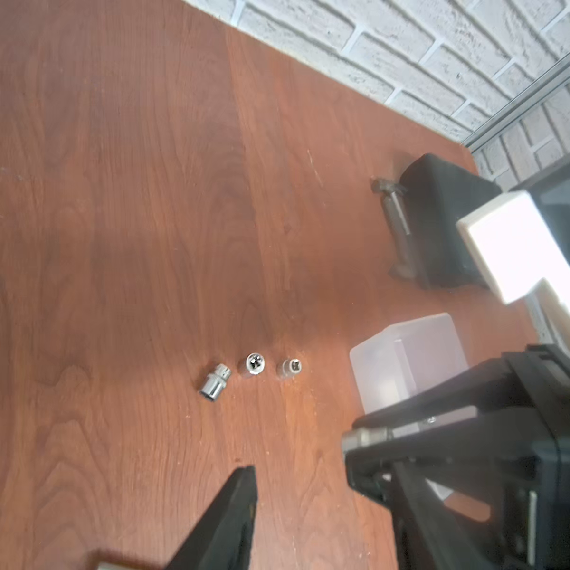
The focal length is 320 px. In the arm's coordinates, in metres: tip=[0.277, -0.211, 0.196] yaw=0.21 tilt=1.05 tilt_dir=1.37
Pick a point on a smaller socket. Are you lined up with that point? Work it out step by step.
Smaller socket: pixel (214, 384)
Going straight down, the gripper lands at: (182, 465)
Offset right in the image ≈ 0.012 m
Offset up in the image ≈ 0.053 m
Image right, in the arm's axes = (cos(yaw), sin(yaw)) = (cos(0.21), sin(0.21)) = (0.978, 0.208)
Image up, in the arm's axes = (-sin(yaw), cos(yaw)) = (-0.208, 0.978)
Move = offset right × image right + offset up × image up = 0.012 × (0.978, 0.208) + 0.053 × (-0.208, 0.978) = (0.001, 0.054) m
Goal = tip + move = (0.277, -0.211) + (0.001, 0.054) = (0.278, -0.157) m
Distance to move = √(0.001² + 0.054²) = 0.054 m
Lined up (within 0.02 m)? 0.054 ≥ 0.02, so no
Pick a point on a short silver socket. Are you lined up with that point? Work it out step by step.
Short silver socket: pixel (290, 366)
Going straight down, the gripper lands at: (182, 465)
Offset right in the image ≈ 0.075 m
Offset up in the image ≈ 0.072 m
Image right, in the arm's axes = (cos(yaw), sin(yaw)) = (cos(0.21), sin(0.21)) = (0.978, 0.208)
Image up, in the arm's axes = (-sin(yaw), cos(yaw)) = (-0.208, 0.978)
Move = offset right × image right + offset up × image up = 0.075 × (0.978, 0.208) + 0.072 × (-0.208, 0.978) = (0.058, 0.086) m
Goal = tip + move = (0.277, -0.211) + (0.058, 0.086) = (0.335, -0.125) m
Distance to move = √(0.058² + 0.086²) = 0.104 m
Lined up (within 0.02 m)? 0.104 ≥ 0.02, so no
